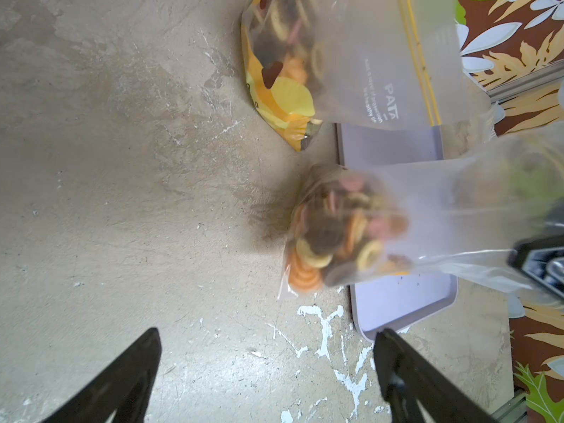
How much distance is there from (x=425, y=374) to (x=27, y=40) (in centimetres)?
28.3

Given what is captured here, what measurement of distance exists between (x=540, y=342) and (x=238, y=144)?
0.84 meters

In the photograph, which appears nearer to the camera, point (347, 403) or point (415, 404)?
point (415, 404)

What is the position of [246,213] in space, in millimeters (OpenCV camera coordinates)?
(-36, 2, 238)

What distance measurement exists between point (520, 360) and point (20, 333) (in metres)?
0.94

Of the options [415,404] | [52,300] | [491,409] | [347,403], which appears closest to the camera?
[415,404]

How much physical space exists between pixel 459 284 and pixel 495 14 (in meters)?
0.51

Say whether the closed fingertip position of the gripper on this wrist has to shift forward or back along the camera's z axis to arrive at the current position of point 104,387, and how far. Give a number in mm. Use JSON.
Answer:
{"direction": "back", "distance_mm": 33}

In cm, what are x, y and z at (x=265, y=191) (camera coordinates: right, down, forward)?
(-1.9, -2.0, 25.2)

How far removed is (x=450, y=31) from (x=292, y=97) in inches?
4.17

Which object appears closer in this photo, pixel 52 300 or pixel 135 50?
pixel 52 300

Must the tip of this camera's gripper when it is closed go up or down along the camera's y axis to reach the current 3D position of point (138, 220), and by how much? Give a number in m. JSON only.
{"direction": "up", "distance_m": 0.043}

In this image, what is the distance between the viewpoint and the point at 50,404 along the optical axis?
14.8 centimetres

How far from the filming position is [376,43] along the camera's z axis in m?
0.14

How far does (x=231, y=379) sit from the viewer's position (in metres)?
0.22

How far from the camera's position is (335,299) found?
0.29 m

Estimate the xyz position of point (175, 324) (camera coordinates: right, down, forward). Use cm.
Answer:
(-8.9, 8.8, 19.3)

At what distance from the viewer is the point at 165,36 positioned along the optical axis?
0.21 meters

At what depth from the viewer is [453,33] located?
0.12m

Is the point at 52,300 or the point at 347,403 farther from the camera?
the point at 347,403

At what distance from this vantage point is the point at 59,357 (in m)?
0.15

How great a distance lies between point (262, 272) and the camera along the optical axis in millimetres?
243

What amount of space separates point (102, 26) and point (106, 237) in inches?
6.18

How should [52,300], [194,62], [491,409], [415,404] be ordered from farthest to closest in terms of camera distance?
[491,409] → [194,62] → [52,300] → [415,404]

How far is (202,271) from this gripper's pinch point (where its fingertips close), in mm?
131

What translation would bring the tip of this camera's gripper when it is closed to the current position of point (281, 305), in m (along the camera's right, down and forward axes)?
(0.004, 0.043, 0.156)

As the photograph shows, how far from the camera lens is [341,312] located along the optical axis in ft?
0.98
